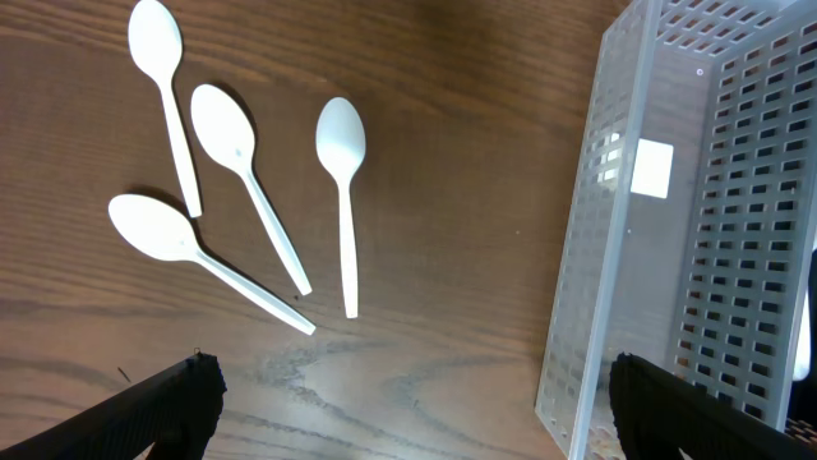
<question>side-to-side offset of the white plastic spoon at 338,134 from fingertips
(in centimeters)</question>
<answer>5.5 cm left</answer>
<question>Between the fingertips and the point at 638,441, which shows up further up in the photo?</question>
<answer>the fingertips</answer>
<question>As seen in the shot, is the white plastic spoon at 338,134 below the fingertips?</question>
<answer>no</answer>
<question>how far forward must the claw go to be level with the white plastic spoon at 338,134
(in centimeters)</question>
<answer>~24.4 cm</answer>
